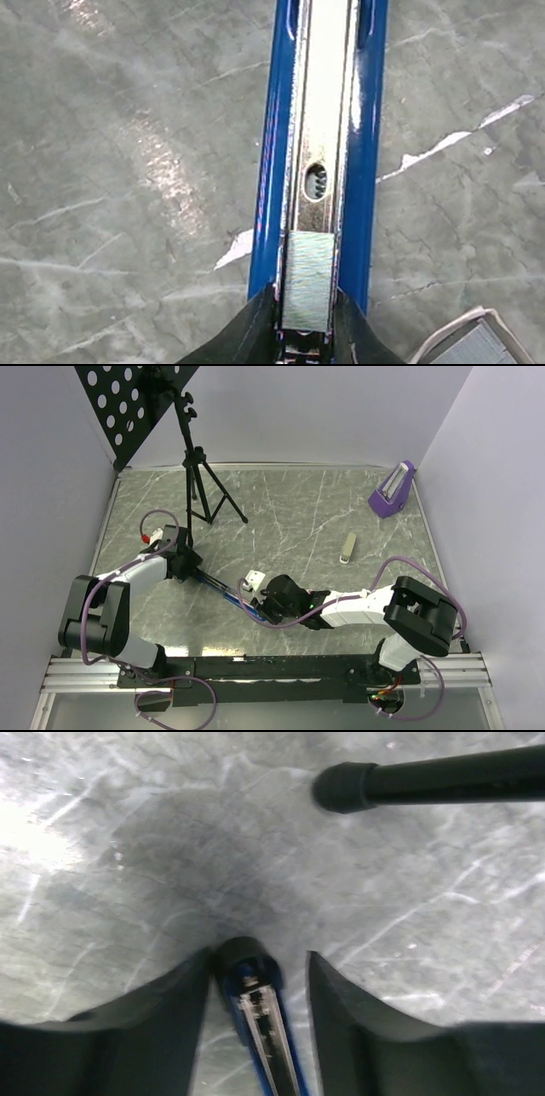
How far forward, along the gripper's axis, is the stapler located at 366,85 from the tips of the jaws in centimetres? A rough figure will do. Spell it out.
Six centimetres.
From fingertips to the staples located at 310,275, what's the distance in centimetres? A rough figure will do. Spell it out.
One centimetre.
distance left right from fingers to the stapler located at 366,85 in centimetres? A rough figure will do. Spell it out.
Two centimetres right.
